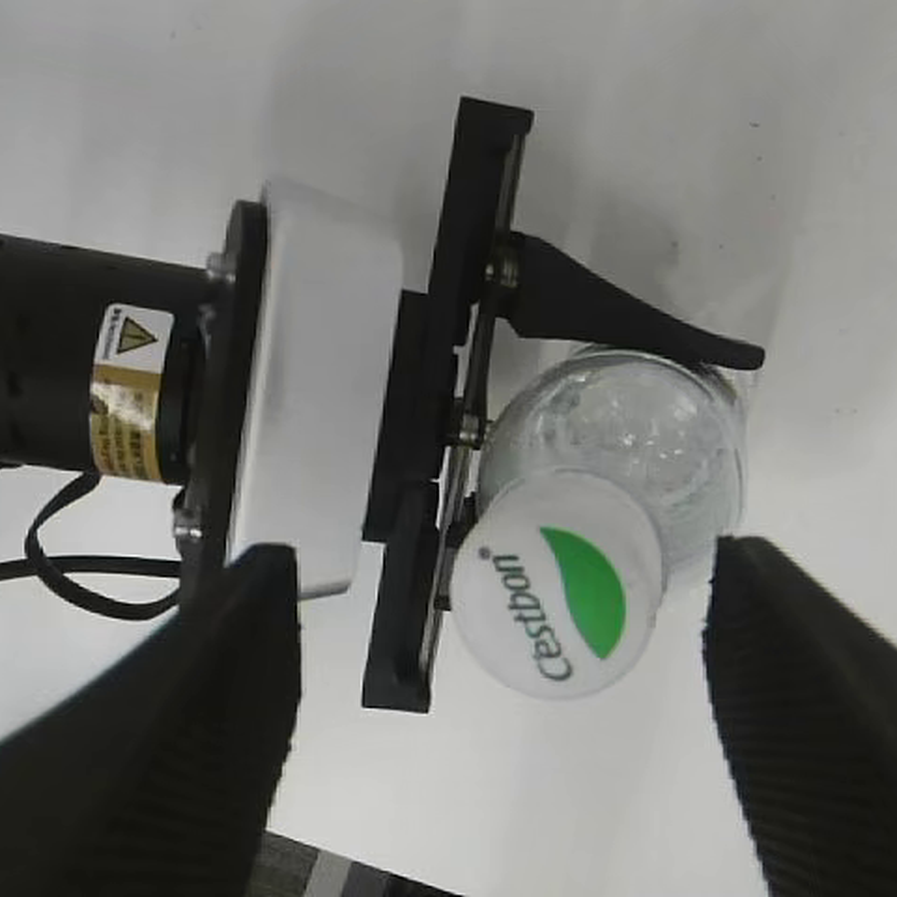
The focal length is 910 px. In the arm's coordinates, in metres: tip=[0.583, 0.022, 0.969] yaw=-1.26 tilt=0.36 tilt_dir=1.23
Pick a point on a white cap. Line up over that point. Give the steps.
White cap: pixel (557, 570)
Spot straight below the gripper: (519, 588)
Gap right in the image ≈ 0.005 m
Gap up in the image ≈ 0.003 m
Image right, in the arm's axes = (cos(yaw), sin(yaw)) = (cos(-1.26), sin(-1.26)) = (0.306, -0.952)
Image up, in the arm's axes = (-sin(yaw), cos(yaw)) = (0.952, 0.306)
Move = gap right × image right + gap up × image up = 0.005 × (0.306, -0.952) + 0.003 × (0.952, 0.306) = (0.004, -0.004) m
Goal = tip + move = (0.583, 0.022) + (0.004, -0.004) = (0.587, 0.018) m
Distance to move = √(0.004² + (-0.004)²) = 0.006 m
Lined up before the move (within 0.02 m)? 0.006 < 0.02, so yes
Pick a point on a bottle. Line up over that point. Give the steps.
Bottle: pixel (608, 522)
Spot straight below the gripper: (519, 588)
Gap right in the image ≈ 0.011 m
Gap up in the image ≈ 0.009 m
Image right, in the arm's axes = (cos(yaw), sin(yaw)) = (cos(-1.26), sin(-1.26)) = (0.306, -0.952)
Image up, in the arm's axes = (-sin(yaw), cos(yaw)) = (0.952, 0.306)
Move = gap right × image right + gap up × image up = 0.011 × (0.306, -0.952) + 0.009 × (0.952, 0.306) = (0.012, -0.008) m
Goal = tip + move = (0.583, 0.022) + (0.012, -0.008) = (0.595, 0.014) m
Distance to move = √(0.012² + (-0.008)²) = 0.014 m
Lined up before the move (within 0.02 m)? 0.014 < 0.02, so yes
